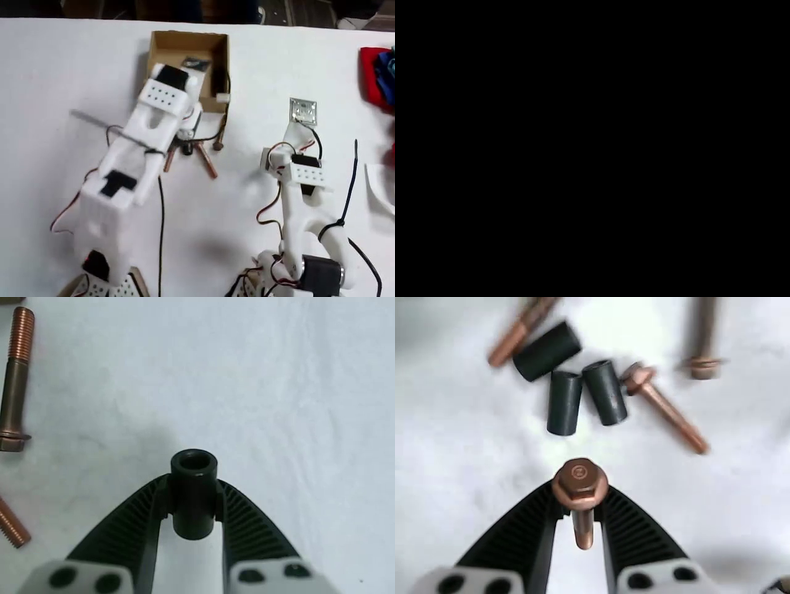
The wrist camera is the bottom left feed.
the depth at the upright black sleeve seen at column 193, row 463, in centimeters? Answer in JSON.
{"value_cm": 13.0}
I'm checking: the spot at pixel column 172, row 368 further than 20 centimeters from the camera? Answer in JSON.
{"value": false}
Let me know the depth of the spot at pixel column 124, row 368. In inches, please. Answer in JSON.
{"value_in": 5.9}
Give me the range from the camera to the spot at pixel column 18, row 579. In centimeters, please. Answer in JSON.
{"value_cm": 15.5}
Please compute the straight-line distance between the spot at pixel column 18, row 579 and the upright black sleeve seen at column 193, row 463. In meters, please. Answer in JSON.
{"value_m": 0.122}
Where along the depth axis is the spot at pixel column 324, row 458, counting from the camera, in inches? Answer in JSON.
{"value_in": 5.9}
